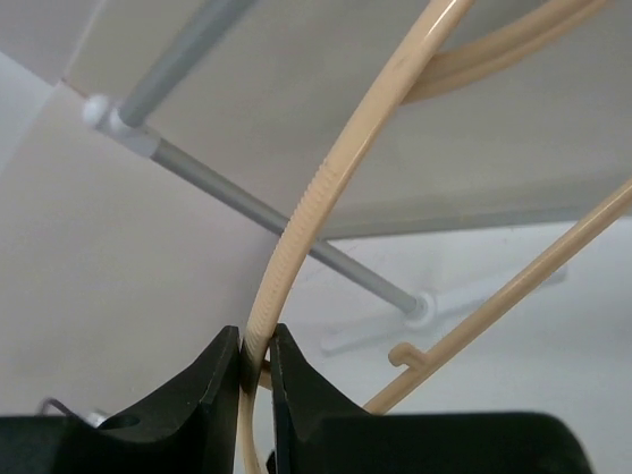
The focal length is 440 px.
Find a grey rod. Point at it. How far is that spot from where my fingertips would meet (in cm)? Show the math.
Where the fingertips would meet: pixel (255, 329), depth ≈ 14.9 cm
Grey rod: pixel (216, 16), depth ≈ 23.8 cm
Forward = object depth - fingertip depth = 23.8 - 14.9 = 8.9 cm
Right of the fingertips ≈ -2.4 cm
Down from the fingertips ≈ -15.8 cm
Straight-line distance = √(forward² + right² + down²) = √(8.9² + (-2.4)² + (-15.8)²) = 18.3 cm
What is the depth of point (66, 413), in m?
0.802
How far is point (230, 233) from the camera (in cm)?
100.5
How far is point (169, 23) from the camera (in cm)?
54.0
